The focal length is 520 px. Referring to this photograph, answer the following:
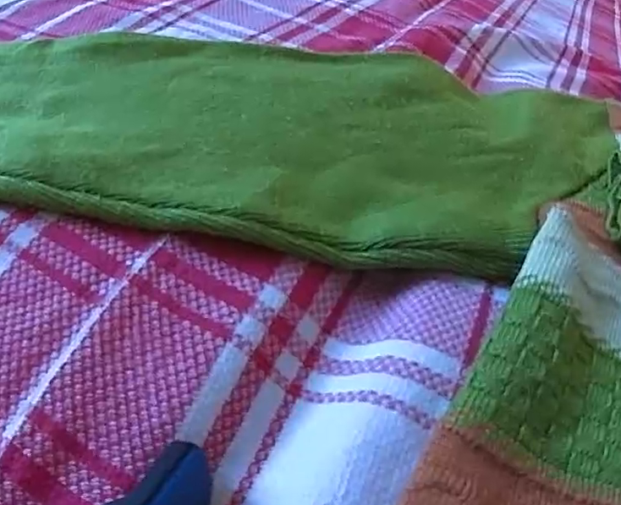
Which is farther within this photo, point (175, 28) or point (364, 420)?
point (175, 28)

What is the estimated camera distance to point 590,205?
191 mm

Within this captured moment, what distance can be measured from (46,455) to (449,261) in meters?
0.127

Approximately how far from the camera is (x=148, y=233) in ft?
0.501

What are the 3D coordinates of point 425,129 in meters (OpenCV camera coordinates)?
(0.048, -0.053, 0.215)

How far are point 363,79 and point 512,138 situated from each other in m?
0.075

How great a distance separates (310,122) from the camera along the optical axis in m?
0.203

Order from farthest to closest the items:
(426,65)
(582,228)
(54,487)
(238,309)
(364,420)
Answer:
(426,65) → (582,228) → (238,309) → (364,420) → (54,487)

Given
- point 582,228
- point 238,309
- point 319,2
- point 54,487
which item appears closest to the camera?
point 54,487

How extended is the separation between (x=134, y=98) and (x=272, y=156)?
0.220 ft

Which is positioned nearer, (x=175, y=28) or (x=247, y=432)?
(x=247, y=432)

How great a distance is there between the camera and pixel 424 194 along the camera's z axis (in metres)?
0.185

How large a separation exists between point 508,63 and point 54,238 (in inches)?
11.83

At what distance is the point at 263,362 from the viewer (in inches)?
5.22

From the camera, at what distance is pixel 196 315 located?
0.446 feet

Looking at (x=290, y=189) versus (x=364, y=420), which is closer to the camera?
(x=364, y=420)

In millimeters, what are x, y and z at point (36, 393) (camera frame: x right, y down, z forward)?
(-68, 31, 109)

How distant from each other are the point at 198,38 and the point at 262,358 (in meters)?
0.188

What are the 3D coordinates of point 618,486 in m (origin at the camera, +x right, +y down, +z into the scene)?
(0.074, 0.058, 0.101)

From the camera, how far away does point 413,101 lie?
229 mm

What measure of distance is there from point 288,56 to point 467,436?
0.647 feet

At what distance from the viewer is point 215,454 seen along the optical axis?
0.113 metres

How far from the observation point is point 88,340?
12.2cm
